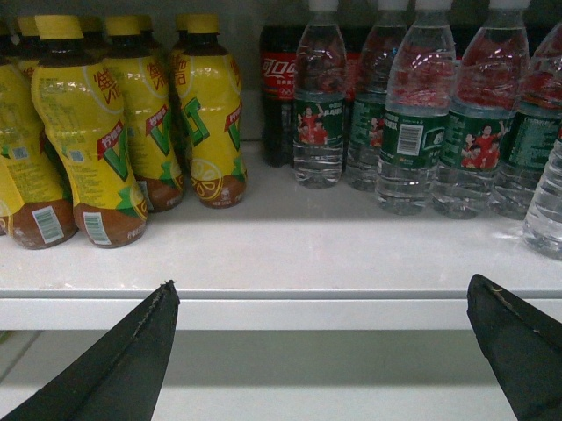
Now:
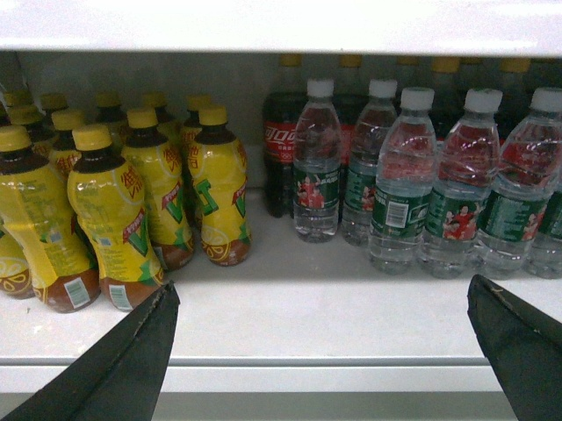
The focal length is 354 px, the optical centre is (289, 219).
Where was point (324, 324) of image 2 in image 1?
[328, 259]
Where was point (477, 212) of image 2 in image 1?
[501, 134]
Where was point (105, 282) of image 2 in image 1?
[79, 210]
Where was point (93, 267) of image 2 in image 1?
[67, 198]
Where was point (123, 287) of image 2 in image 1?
[99, 214]
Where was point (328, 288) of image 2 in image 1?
[333, 228]
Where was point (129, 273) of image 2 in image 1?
[106, 198]
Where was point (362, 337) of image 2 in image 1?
[372, 271]
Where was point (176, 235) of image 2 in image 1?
[162, 168]
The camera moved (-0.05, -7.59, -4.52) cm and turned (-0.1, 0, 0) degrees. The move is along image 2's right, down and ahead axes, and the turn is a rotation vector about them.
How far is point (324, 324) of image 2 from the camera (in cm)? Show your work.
Same point in image 1: (328, 259)
Lens distortion: small
Corrected for the turn = (328, 259) rotated by (0.1, 0, 0) degrees = (328, 258)
Shift in y = 258 - 324 = -66 px
Pixels from centre = 258 - 219 = 39 px
Depth = (focal length * move down - pixels from centre * move ahead) / shift = (354 * (-7.59) - 39 * (-4.52)) / (-66) = (-2686.86 - (-176.28)) / (-66) = -2510.58 / (-66) = 38.0 cm
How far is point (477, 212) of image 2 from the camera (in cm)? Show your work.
Same point in image 1: (501, 134)
Lens distortion: small
Corrected for the turn = (501, 134) rotated by (0.1, 0, 0) degrees = (501, 133)
Shift in y = 133 - 212 = -79 px
Pixels from centre = 133 - 219 = -86 px
Depth = (focal length * move down - pixels from centre * move ahead) / shift = (354 * (-7.59) - (-86) * (-4.52)) / (-79) = (-2686.86 - 388.72) / (-79) = -3075.58 / (-79) = 38.9 cm
